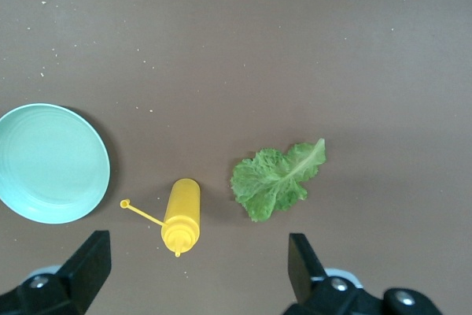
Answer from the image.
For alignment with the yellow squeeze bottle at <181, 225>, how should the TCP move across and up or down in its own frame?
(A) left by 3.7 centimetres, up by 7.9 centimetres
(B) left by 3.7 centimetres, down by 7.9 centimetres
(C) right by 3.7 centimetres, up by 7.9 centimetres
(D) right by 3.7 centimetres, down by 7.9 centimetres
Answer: (B) left by 3.7 centimetres, down by 7.9 centimetres
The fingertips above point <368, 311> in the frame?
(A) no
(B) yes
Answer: (B) yes
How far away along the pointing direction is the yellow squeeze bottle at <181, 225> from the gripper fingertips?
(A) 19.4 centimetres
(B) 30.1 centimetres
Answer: (A) 19.4 centimetres
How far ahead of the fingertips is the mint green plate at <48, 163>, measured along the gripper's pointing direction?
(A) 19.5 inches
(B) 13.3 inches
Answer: (B) 13.3 inches
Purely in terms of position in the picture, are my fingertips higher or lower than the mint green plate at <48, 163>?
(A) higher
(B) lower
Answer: (B) lower
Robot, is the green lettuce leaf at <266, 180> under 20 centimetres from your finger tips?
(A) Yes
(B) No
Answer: (B) No
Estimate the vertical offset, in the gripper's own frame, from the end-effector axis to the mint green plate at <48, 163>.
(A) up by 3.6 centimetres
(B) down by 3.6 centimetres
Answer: (B) down by 3.6 centimetres
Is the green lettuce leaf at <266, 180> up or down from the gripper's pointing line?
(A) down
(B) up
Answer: (A) down
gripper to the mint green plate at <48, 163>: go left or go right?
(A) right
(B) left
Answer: (B) left
